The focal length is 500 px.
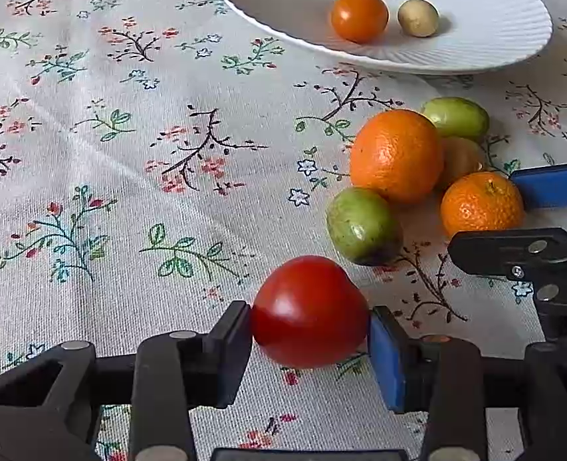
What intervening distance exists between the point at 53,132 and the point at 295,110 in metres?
0.125

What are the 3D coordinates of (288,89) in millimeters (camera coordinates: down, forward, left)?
(-74, 252, -2)

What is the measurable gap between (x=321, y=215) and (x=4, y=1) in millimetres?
293

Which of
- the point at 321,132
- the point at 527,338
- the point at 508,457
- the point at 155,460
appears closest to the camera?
the point at 155,460

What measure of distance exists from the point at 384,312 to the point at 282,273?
0.108 feet

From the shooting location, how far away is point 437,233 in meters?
0.205

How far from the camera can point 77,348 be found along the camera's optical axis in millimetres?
95

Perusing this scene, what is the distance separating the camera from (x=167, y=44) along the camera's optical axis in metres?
0.284

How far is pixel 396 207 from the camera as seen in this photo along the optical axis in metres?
0.210

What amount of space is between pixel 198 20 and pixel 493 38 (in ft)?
0.615

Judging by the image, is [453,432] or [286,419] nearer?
[453,432]

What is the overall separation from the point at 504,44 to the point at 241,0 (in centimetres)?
15.2

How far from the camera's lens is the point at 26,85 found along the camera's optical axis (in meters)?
0.249

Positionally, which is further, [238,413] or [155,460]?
[238,413]

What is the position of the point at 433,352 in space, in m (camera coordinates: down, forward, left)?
(0.027, 0.103, -0.033)

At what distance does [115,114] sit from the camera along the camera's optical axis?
23.8cm

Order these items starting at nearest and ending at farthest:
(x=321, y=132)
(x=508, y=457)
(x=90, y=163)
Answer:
(x=508, y=457), (x=90, y=163), (x=321, y=132)

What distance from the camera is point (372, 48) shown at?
0.905 ft

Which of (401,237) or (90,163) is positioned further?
(90,163)

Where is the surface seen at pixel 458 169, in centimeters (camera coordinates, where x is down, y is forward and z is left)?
(-2.6, 20.6, -7.6)

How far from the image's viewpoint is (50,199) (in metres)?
0.202

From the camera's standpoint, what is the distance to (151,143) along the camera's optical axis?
225mm

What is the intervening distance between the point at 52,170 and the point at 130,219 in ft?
0.170
